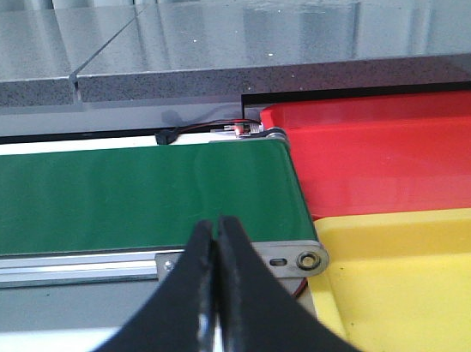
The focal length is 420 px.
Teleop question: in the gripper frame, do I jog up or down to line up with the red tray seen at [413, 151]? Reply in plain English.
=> The gripper should go down.
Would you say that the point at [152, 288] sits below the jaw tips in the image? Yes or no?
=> Yes.
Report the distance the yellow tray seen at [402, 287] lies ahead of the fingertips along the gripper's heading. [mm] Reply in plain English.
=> Approximately 156 mm.
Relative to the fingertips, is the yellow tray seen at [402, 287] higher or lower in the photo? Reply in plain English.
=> In the photo, the yellow tray seen at [402, 287] appears lower than the fingertips.
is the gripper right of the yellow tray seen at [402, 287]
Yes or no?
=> no
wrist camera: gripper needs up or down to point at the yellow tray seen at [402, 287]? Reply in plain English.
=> Move down in the image.
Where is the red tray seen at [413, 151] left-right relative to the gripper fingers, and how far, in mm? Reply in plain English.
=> That's 236 mm right.
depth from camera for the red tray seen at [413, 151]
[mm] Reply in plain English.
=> About 503 mm.
